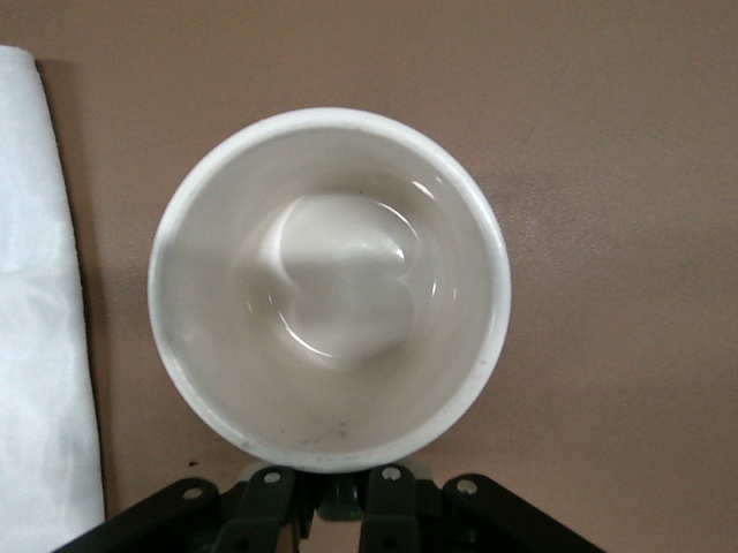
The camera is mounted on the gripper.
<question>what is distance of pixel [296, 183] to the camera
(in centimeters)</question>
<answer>15.9 cm</answer>
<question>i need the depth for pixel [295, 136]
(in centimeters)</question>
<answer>12.0 cm</answer>
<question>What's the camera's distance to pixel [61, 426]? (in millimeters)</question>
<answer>212 mm</answer>
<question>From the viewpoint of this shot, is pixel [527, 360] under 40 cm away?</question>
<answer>yes</answer>
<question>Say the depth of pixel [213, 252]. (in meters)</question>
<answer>0.143 m</answer>
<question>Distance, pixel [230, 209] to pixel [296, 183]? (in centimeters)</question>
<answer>2.9 cm</answer>
